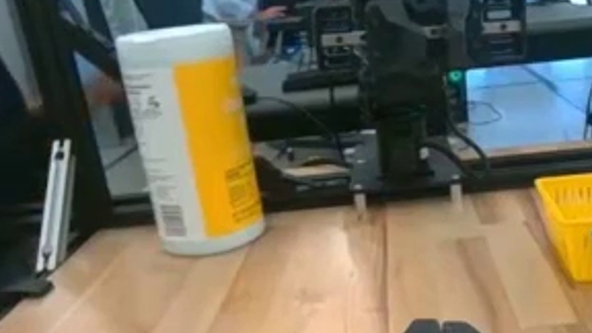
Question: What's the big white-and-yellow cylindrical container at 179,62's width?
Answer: about 3.9 in

